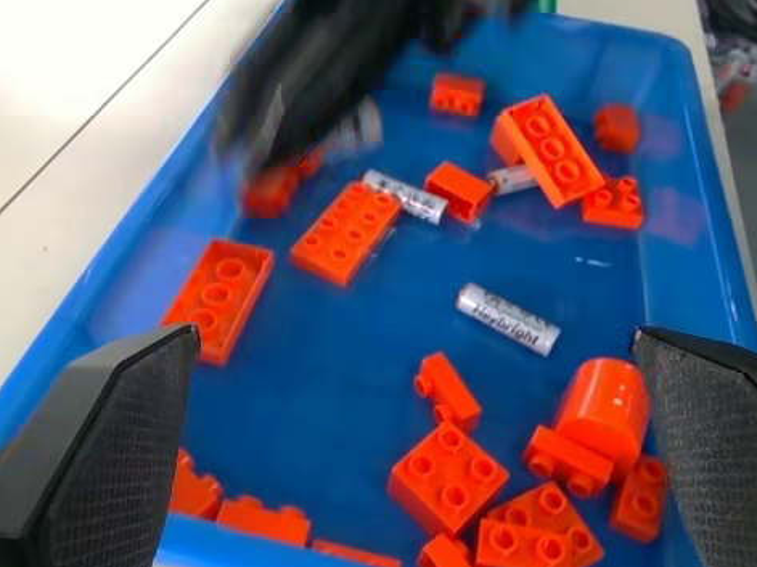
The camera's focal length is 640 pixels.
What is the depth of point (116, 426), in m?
0.070
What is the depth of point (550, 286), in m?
0.296
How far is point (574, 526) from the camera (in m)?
0.216
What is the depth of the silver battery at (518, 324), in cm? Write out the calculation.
Actual span: about 4.5 cm
Edge pixels: (459, 294), (553, 342)
Span in pixels = sqrt((553 - 459)^2 + (342 - 294)^2) = 106 px
Distance from the camera = focal length * actual span / span in pixels = 640 * 4.5 / 106 = 27.2 cm
